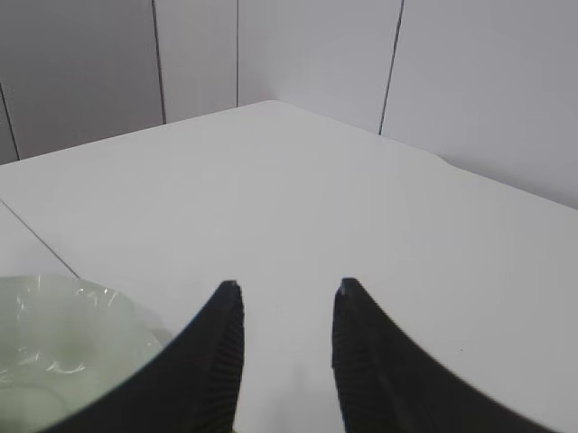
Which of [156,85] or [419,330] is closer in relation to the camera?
[419,330]

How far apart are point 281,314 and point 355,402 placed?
33.8 centimetres

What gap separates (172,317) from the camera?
1.347 feet

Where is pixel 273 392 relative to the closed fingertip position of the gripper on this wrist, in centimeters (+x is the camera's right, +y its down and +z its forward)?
(-1.3, 12.6, 22.8)

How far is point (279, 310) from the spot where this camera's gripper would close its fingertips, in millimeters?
317

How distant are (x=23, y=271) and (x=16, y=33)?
0.789m

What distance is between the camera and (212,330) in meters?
0.088

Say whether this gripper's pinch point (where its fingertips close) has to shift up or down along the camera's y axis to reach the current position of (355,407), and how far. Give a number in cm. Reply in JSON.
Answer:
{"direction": "down", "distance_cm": 1.8}

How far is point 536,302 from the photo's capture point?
0.465 m

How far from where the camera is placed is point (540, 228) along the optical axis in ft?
1.959

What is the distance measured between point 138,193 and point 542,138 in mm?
600

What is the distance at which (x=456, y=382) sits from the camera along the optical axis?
7.3cm

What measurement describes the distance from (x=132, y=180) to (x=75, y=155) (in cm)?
13.1

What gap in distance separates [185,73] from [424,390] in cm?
127.9

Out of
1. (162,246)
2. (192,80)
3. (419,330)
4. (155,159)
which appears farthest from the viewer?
(192,80)

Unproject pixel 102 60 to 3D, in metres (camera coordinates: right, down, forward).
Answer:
(-0.495, -0.364, 1.172)

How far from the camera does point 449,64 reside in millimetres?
740

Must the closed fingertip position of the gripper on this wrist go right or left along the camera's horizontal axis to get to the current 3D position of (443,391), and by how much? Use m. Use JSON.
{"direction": "right", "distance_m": 0.025}

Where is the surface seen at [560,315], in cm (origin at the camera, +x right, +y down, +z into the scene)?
(27.1, 11.7, 45.1)

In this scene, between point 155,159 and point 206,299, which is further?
point 155,159

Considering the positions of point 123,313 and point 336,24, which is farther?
point 336,24

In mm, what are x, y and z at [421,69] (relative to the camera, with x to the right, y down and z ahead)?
(226, -227, 776)

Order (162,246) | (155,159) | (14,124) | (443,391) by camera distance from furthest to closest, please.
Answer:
1. (14,124)
2. (155,159)
3. (162,246)
4. (443,391)

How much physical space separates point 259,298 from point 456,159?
0.504 meters

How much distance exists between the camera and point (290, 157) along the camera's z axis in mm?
743

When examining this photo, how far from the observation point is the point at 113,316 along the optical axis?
34.2 centimetres

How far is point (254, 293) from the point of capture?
446 millimetres
